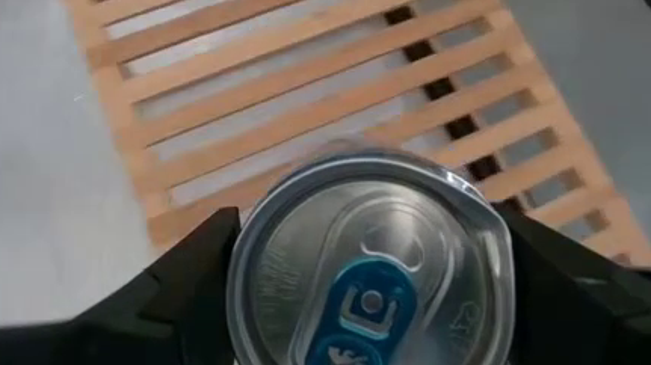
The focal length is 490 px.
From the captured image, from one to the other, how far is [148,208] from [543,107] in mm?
238

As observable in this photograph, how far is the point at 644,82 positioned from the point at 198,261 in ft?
5.462

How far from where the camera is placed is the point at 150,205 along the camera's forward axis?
266 mm

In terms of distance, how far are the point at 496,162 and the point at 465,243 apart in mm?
215

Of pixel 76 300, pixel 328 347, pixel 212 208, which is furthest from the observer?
pixel 76 300

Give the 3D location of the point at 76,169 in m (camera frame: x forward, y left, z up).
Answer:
(0.433, 0.223, 0.012)

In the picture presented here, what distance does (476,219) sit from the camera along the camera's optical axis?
0.093 meters

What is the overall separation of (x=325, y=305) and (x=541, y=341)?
3.6 centimetres

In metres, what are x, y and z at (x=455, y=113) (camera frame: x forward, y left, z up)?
(0.293, -0.077, 0.041)

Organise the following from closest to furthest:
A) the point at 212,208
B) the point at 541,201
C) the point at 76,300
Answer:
the point at 212,208
the point at 541,201
the point at 76,300

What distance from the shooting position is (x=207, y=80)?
293 mm

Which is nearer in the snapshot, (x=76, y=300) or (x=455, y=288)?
(x=455, y=288)

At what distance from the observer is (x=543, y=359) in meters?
0.077

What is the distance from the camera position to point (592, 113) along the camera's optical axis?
1.371 meters

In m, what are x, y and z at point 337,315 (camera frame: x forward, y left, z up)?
(0.090, -0.002, -0.024)

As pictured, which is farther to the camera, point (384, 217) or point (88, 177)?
point (88, 177)

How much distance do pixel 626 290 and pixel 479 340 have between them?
2.8 centimetres

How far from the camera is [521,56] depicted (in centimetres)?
30.6

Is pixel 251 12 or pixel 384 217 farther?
pixel 251 12

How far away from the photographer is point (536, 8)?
1439 mm

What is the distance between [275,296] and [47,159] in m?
0.418

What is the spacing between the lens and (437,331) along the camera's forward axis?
0.304ft

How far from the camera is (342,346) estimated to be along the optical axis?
9.1 centimetres
